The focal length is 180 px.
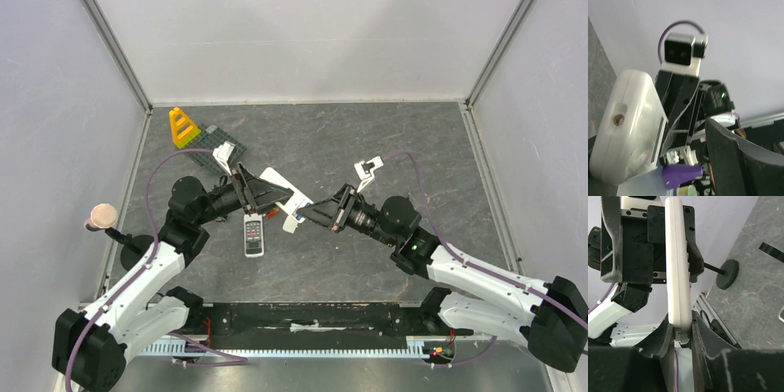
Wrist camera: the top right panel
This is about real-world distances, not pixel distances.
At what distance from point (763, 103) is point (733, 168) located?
848 millimetres

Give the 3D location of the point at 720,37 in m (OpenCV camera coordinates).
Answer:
(0.136, -0.246, 0.742)

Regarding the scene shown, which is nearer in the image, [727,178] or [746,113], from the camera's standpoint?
[727,178]

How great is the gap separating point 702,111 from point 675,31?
503 mm

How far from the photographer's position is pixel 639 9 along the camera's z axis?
693mm

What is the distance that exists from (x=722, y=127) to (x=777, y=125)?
101.8 cm

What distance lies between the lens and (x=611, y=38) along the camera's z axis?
0.73 m

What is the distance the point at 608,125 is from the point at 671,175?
91.0 cm

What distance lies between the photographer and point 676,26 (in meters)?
0.72

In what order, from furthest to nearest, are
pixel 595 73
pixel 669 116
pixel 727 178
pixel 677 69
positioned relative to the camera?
pixel 595 73 > pixel 677 69 > pixel 669 116 > pixel 727 178

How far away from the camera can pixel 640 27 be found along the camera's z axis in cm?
72.1

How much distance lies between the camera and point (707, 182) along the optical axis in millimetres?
3875

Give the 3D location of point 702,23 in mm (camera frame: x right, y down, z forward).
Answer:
(62, -295, 719)

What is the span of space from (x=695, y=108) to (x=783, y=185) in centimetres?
21.0

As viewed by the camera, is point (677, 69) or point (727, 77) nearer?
point (677, 69)

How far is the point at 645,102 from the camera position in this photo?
86 millimetres

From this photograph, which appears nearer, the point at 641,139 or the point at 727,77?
the point at 641,139

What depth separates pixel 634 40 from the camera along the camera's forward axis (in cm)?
73.9

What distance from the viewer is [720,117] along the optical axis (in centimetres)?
50.3

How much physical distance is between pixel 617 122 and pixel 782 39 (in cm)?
82.3

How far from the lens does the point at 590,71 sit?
55.9 cm

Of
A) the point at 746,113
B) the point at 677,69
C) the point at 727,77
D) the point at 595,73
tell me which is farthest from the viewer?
the point at 746,113

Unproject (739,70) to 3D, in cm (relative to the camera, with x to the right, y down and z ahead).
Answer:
(22.7, -11.7, 80.0)
